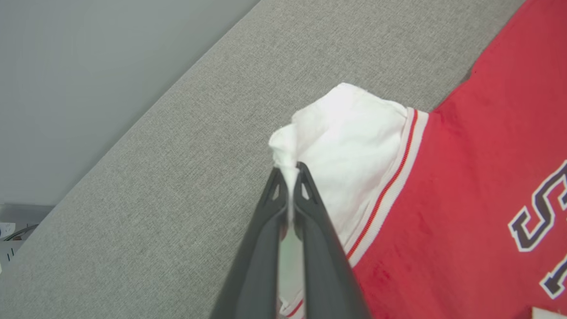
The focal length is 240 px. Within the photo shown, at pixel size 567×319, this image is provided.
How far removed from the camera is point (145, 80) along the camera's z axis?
406 millimetres

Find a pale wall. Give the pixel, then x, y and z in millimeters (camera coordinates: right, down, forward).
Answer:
[69, 60], at (-301, -139, 315)

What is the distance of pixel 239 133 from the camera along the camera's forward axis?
202mm

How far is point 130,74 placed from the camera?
38.4 cm

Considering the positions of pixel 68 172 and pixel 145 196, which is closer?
pixel 145 196

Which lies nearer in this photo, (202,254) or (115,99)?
(202,254)

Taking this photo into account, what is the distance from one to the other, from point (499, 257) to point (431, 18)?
0.198 m

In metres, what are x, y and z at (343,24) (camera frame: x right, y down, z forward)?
(0.057, -0.128, 0.219)

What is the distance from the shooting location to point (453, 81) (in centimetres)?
18.4

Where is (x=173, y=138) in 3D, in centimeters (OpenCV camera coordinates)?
(-10.1, -2.0, 21.7)

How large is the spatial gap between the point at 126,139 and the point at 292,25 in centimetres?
20.3

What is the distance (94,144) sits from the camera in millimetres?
435

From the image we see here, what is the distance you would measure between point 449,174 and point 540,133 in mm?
76

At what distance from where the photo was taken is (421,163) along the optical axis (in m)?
0.166

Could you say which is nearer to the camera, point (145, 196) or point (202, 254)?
point (202, 254)

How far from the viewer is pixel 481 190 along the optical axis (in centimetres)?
16.1

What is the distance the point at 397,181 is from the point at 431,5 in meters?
0.174

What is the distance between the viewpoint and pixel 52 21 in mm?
272
